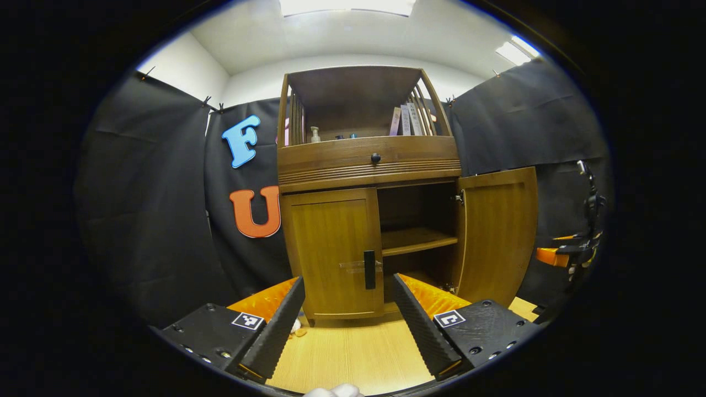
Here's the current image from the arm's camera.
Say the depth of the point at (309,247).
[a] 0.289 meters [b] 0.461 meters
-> [b] 0.461 meters
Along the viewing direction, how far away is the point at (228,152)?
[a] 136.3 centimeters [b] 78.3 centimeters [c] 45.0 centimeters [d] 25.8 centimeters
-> [b] 78.3 centimeters
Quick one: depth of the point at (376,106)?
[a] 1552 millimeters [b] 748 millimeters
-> [b] 748 millimeters
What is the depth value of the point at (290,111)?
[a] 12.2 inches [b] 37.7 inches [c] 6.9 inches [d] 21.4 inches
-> [d] 21.4 inches
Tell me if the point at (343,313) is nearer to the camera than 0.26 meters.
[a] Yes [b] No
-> [b] No
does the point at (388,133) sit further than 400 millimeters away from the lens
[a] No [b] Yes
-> [b] Yes
